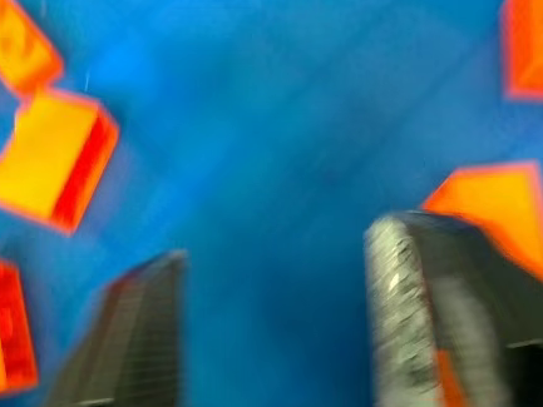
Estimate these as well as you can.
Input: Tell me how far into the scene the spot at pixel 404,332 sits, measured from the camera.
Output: 11.0 cm.
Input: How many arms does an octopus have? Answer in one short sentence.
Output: An octopus has eight arms.
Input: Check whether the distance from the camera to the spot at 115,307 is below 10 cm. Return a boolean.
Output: True
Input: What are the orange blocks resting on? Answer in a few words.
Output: On a blue surface.
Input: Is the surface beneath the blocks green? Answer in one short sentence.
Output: No, the surface is blue.
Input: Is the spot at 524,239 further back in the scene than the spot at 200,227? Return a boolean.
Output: False
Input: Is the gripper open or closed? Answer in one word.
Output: Open
